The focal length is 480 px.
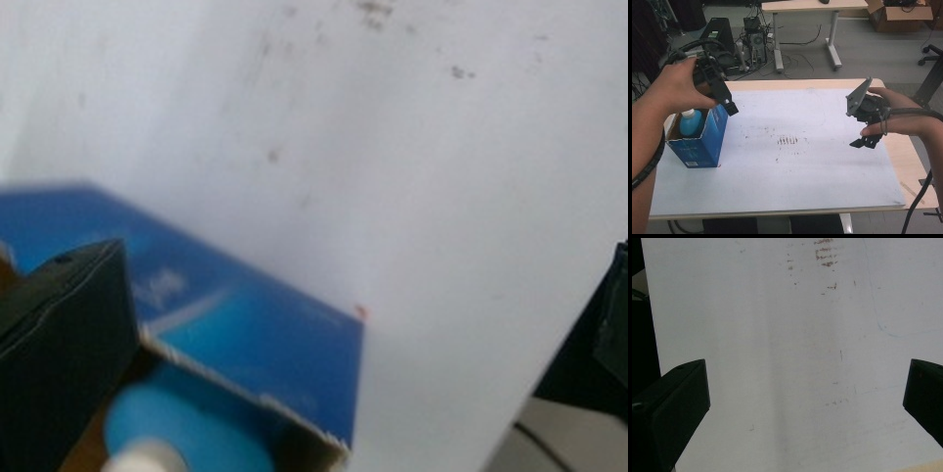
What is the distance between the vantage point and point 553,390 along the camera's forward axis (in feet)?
1.60

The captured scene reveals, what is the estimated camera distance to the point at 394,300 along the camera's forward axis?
0.36 metres

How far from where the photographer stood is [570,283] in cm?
34.7

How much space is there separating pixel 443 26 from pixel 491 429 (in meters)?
0.31

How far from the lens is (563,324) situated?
35.3 cm

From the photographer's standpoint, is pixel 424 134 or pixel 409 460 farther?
pixel 409 460

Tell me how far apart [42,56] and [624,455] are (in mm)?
1150

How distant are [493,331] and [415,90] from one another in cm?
18.9

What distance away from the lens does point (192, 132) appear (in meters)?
0.36

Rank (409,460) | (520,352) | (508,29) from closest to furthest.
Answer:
(508,29) → (520,352) → (409,460)

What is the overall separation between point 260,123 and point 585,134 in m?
0.23

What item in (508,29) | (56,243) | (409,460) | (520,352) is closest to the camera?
(56,243)

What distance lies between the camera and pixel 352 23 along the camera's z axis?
333mm

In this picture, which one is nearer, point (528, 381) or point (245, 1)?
point (245, 1)

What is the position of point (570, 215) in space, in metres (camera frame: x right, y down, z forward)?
(0.185, -0.015, 0.339)

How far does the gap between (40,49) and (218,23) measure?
14.3 centimetres

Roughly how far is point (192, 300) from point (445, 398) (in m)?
0.22

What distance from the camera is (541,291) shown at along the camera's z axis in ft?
1.15

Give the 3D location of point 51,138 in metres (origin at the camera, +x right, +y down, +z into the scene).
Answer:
(-0.208, -0.077, 0.375)

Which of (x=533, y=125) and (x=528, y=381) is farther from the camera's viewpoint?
(x=528, y=381)

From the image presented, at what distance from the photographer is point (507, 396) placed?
14.46 inches

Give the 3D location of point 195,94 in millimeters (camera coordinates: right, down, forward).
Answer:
(-89, -105, 355)

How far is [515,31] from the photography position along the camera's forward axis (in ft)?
1.06
